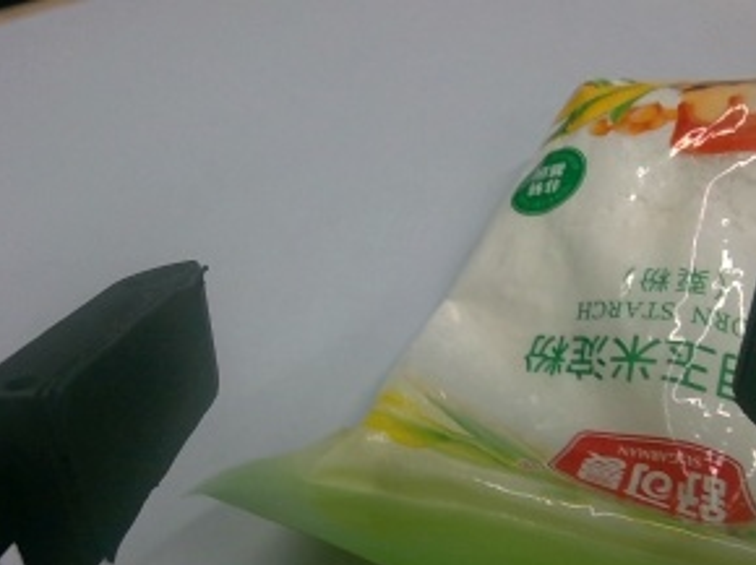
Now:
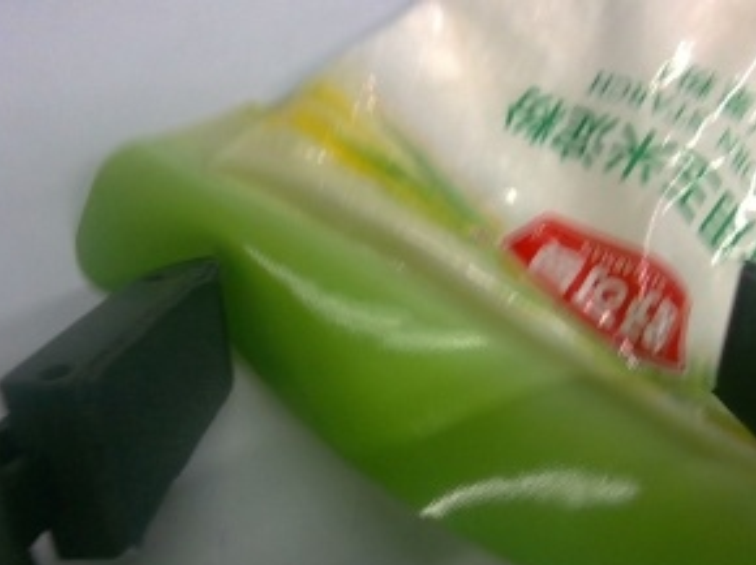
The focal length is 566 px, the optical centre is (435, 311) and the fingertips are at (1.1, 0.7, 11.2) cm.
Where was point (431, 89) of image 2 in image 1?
[462, 364]
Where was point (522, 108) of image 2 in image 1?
[535, 353]
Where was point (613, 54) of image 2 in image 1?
[584, 286]
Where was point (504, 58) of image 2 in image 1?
[509, 320]
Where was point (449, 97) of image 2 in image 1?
[477, 364]
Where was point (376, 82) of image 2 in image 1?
[419, 373]
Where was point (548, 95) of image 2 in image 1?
[551, 336]
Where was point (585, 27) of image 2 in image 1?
[557, 273]
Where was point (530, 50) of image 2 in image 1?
[525, 307]
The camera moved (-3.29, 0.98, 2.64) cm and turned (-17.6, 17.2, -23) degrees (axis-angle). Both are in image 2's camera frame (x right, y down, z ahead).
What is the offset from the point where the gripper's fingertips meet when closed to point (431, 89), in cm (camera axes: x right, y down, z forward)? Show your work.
In image 1: (462, 364)
Lens distortion: small
Corrected for the turn = (462, 364) rotated by (17.6, -17.2, 23) degrees = (303, 162)
Disparity in x = 303 - 431 = -128 px
Pixels from centre = 303 - 435 = -132 px
Depth = (focal length * move right - pixels from centre * move ahead) / disparity = (566 * (-3.29) - (-132) * 2.64) / (-128) = (-1862.14 - (-348.48)) / (-128) = -1513.66 / (-128) = 11.8 cm
Right of the camera = (x - centre x) * depth / focal length = (431 - 435) * 11.8 / 566 = -0.1 cm
Down from the camera = (y - centre y) * depth / focal length = (89 - 311) * 11.8 / 566 = -4.6 cm
From the fingertips = (right, down, depth) - fingertips = (-0.1, -4.6, 11.8) - (1.1, 0.7, 11.2) = (-1.2, -5.3, 0.6) cm
Would closing now pinch that exact spot? no
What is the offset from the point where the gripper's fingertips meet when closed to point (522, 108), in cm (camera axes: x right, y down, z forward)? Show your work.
In image 1: (535, 353)
Lens distortion: small
Corrected for the turn = (535, 353) rotated by (17.6, -17.2, 23) degrees = (378, 183)
Disparity in x = 378 - 522 = -144 px
Pixels from centre = 378 - 435 = -57 px
Depth = (focal length * move right - pixels from centre * move ahead) / disparity = (566 * (-3.29) - (-57) * 2.64) / (-144) = (-1862.14 - (-150.48)) / (-144) = -1711.66 / (-144) = 11.9 cm
Right of the camera = (x - centre x) * depth / focal length = (522 - 435) * 11.9 / 566 = 1.8 cm
Down from the camera = (y - centre y) * depth / focal length = (108 - 311) * 11.9 / 566 = -4.3 cm
From the fingertips = (right, down, depth) - fingertips = (1.8, -4.3, 11.9) - (1.1, 0.7, 11.2) = (0.7, -5.0, 0.7) cm
Would closing now pinch that exact spot? no
